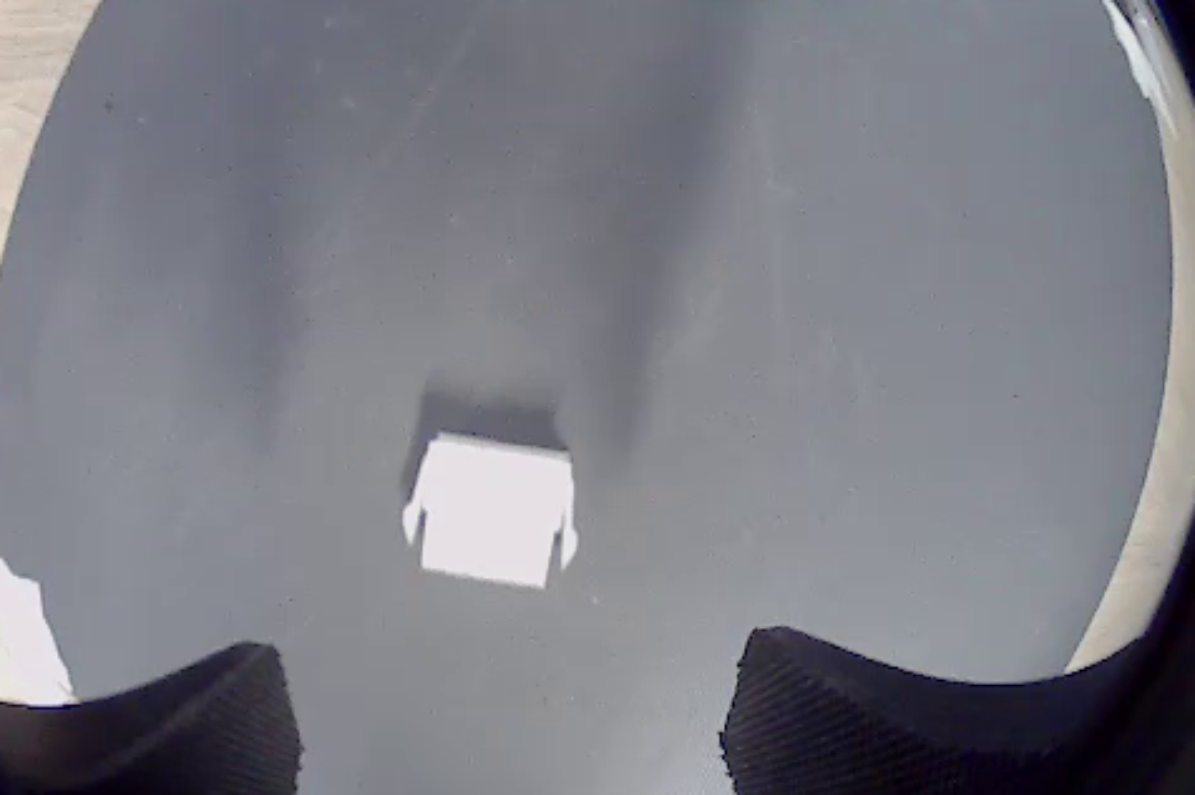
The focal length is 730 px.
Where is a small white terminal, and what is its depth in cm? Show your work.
Location: (494, 504)
Opposite edges: (413, 497), (572, 525)
Size in the image = √((572 - 413)² + (525 - 497)²) = 161 px
Real size ≈ 2.9 cm
Depth = focal length × real size / size in the image = 730 × 2.9 / 161 = 13.1 cm
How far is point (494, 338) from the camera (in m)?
0.130
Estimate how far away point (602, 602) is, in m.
0.127
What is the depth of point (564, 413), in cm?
12.9
